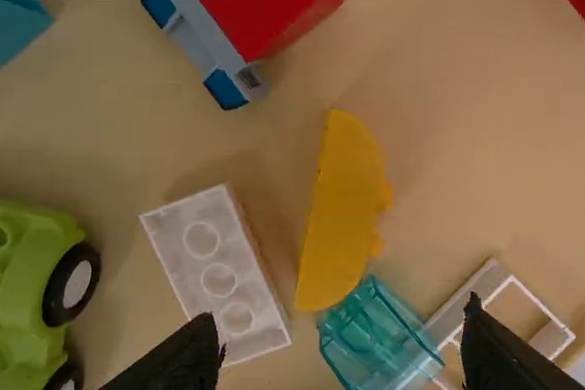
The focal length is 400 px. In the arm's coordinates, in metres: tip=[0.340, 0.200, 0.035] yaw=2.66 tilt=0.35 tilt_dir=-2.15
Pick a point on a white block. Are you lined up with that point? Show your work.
White block: pixel (198, 233)
Spot straight below the gripper: (337, 281)
Error right in the picture: about -0.048 m
Error up in the picture: about 0.013 m
Picture right, in the arm's axes = (cos(yaw), sin(yaw)) = (cos(2.66), sin(2.66)) = (-0.886, 0.463)
Picture up, in the arm's axes = (-sin(yaw), cos(yaw)) = (-0.463, -0.886)
Move = error right * picture right + error up * picture up = -0.048 * (-0.886, 0.463) + 0.013 * (-0.463, -0.886) = (0.037, -0.034) m
Goal = tip + move = (0.340, 0.200) + (0.037, -0.034) = (0.377, 0.166) m
Length of the move = sqrt(0.037^2 + (-0.034)^2) = 0.050 m
Lined up (within 0.02 m)? 0.050 >= 0.02, so no
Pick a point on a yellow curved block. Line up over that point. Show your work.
Yellow curved block: pixel (352, 190)
Spot straight below the gripper: (337, 281)
Error right in the picture: about 0.006 m
Error up in the picture: about 0.030 m
Picture right, in the arm's axes = (cos(yaw), sin(yaw)) = (cos(2.66), sin(2.66)) = (-0.886, 0.463)
Picture up, in the arm's axes = (-sin(yaw), cos(yaw)) = (-0.463, -0.886)
Move = error right * picture right + error up * picture up = 0.006 * (-0.886, 0.463) + 0.030 * (-0.463, -0.886) = (-0.019, -0.024) m
Goal = tip + move = (0.340, 0.200) + (-0.019, -0.024) = (0.321, 0.176) m
Length of the move = sqrt((-0.019)^2 + (-0.024)^2) = 0.031 m
Lined up to begin with (within 0.02 m)? 0.031 >= 0.02, so no
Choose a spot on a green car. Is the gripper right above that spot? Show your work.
Green car: pixel (49, 265)
Spot straight below the gripper: (337, 281)
Error right in the picture: about -0.091 m
Error up in the picture: about 0.006 m
Picture right, in the arm's axes = (cos(yaw), sin(yaw)) = (cos(2.66), sin(2.66)) = (-0.886, 0.463)
Picture up, in the arm's axes = (-sin(yaw), cos(yaw)) = (-0.463, -0.886)
Move = error right * picture right + error up * picture up = -0.091 * (-0.886, 0.463) + 0.006 * (-0.463, -0.886) = (0.078, -0.047) m
Goal = tip + move = (0.340, 0.200) + (0.078, -0.047) = (0.418, 0.153) m
Length of the move = sqrt(0.078^2 + (-0.047)^2) = 0.091 m
Lined up (within 0.02 m)? 0.091 >= 0.02, so no
